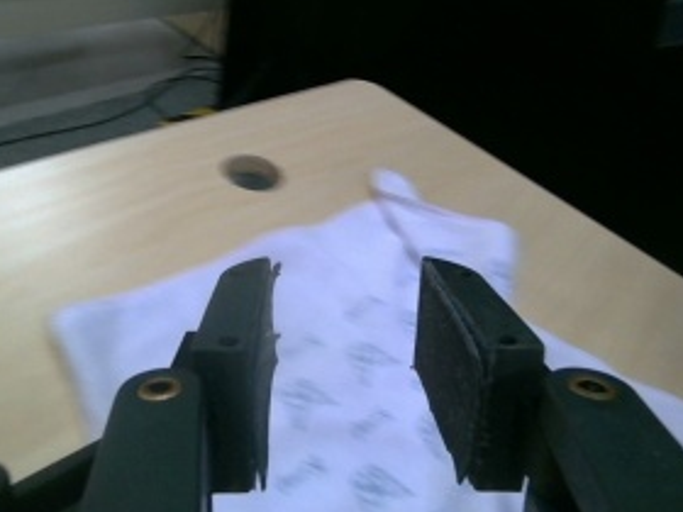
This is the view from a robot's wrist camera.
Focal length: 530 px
Does point (150,237) or the towel @ (145,330) sit farther from the camera? Reply in plain English.
Point (150,237) lies farther out.
Estimate depth: point (274,437). Reply in plain English.
About 10.5 in from the camera.
Looking at this photo, is point (367,186) farther from the camera than point (13,79)? (yes/no)
no
Looking at this photo, what's the depth of point (313,337)? Reply in plain English.
Approximately 12.6 in.
Please report the distance between the lens and point (640,366). Reply in plain English.
Around 15.3 in.
For this image, determine the depth of point (586,349). Reply in plain English.
It's 15.2 in away.
